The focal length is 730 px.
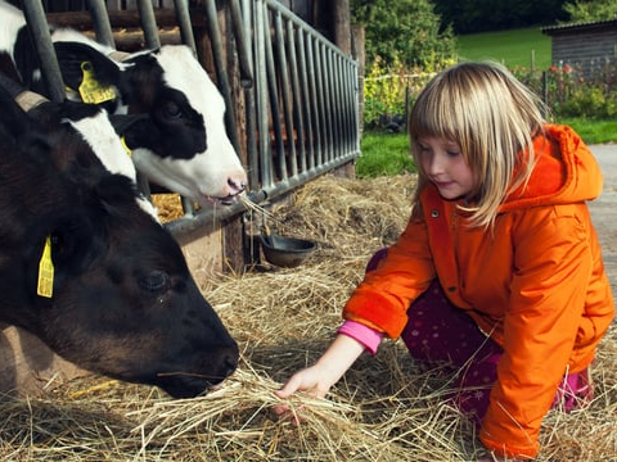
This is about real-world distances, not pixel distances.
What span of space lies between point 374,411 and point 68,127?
1.23 meters

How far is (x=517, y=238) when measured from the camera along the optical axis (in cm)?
212

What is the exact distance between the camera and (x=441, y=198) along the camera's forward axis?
7.63ft

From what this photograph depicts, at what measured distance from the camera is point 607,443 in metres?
2.08

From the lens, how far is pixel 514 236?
6.98 ft

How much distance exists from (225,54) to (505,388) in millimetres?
3046

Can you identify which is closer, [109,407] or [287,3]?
[109,407]

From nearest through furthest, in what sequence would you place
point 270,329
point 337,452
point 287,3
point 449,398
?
point 337,452 → point 449,398 → point 270,329 → point 287,3

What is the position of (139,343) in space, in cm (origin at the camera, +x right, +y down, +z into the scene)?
(-47, 32, 204)

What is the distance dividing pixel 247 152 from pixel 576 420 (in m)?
2.86

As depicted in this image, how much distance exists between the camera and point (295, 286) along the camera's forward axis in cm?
376

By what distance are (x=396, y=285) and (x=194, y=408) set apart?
0.75 meters

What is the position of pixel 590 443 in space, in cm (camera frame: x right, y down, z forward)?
(79, 60, 207)

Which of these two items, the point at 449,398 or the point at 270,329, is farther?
the point at 270,329

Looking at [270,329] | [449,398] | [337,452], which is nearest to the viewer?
[337,452]

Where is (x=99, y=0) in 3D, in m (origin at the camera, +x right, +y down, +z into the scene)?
(-0.86, -0.95, 2.99)

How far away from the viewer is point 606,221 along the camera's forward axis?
18.9 ft

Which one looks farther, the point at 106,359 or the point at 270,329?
the point at 270,329

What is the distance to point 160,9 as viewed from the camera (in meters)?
4.69

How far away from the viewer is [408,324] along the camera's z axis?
2.53 meters

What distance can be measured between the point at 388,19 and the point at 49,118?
38.4 metres

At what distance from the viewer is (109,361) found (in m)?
2.05

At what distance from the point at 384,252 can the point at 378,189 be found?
15.3 feet
